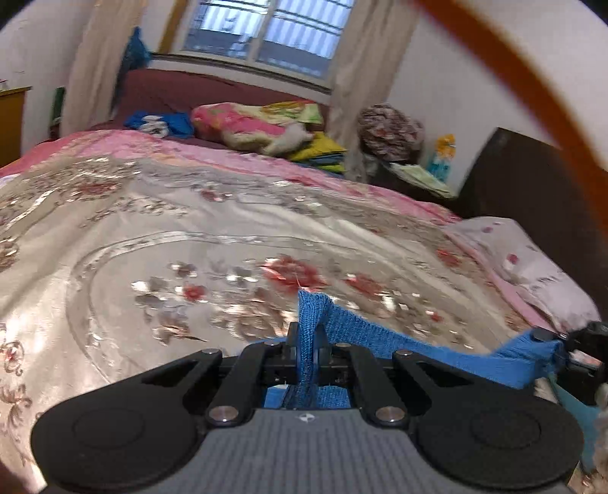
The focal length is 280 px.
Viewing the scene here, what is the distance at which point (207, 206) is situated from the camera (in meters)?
0.530

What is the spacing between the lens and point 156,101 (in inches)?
61.12

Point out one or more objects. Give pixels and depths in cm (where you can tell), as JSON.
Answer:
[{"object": "bed", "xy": [151, 236], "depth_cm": 37.8}, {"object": "dark headboard", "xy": [539, 189], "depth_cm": 97.3}, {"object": "window", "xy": [274, 34]}, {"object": "sweater", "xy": [380, 338]}]

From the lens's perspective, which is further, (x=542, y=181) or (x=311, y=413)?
(x=542, y=181)

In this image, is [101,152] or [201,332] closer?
[201,332]

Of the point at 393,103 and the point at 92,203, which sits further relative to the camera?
the point at 393,103

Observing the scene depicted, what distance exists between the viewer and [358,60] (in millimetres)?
1674

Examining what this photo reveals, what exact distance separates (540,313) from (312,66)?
2.312 metres

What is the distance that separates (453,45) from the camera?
4.877ft

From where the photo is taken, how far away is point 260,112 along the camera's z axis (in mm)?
1652

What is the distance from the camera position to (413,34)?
171.8cm

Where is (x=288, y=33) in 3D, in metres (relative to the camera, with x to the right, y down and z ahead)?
(-0.156, -1.905, 1.770)

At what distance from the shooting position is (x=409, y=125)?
1727 mm

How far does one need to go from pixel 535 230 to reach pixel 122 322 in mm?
1432

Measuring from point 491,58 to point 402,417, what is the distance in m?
2.214

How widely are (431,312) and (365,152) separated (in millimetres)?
1755

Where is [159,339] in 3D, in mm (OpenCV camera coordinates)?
(-144, 73, 243)

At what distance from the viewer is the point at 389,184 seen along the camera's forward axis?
1.730m
